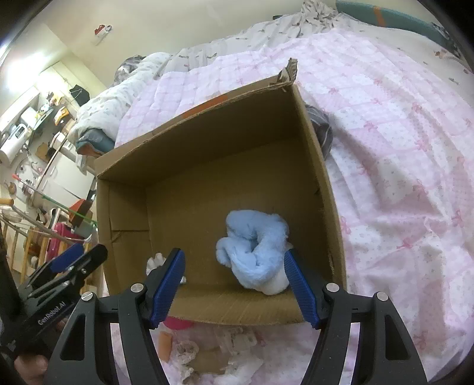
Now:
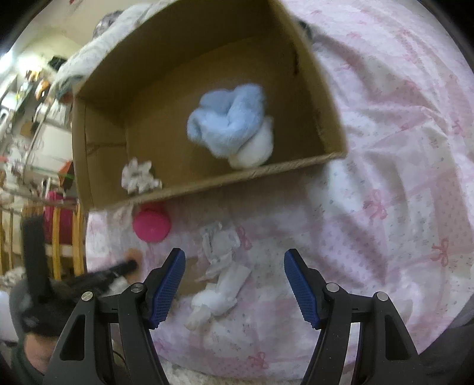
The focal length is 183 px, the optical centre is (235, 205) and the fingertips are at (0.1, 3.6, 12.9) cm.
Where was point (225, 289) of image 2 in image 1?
[243, 374]
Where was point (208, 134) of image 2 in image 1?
[238, 271]
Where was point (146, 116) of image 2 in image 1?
[171, 212]
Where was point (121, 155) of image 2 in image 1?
[145, 243]
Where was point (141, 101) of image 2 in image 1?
[166, 193]
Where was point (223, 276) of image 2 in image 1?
[242, 365]
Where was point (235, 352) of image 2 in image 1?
out of view
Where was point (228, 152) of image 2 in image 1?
[254, 286]
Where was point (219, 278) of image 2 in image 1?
[239, 366]
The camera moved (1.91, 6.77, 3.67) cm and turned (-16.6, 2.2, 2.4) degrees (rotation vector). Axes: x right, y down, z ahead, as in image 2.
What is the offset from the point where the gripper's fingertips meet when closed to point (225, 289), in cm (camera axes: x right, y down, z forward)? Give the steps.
Same point in image 1: (243, 374)
Lens distortion: too large to triangulate
Depth: about 15.5 cm
Right of the camera: about -0.9 cm
Down from the camera: about 7.8 cm
From the fingertips = (right, down, depth) - fingertips = (-0.9, 7.8, 15.5) - (0.1, 3.6, 12.9) = (-1.0, 4.2, 2.6) cm
If I closed now, would that point be between the fingertips? no
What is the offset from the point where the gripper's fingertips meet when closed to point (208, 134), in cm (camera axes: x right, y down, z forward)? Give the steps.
Same point in image 1: (238, 271)
Lens distortion: too large to triangulate
Depth: about 13.5 cm
Right of the camera: about -2.1 cm
Down from the camera: about -5.6 cm
From the fingertips = (right, down, depth) - fingertips = (-2.1, -5.6, 13.5) - (0.1, 3.6, 12.9) = (-2.2, -9.2, 0.6) cm
If I closed now, would that point be between the fingertips? no
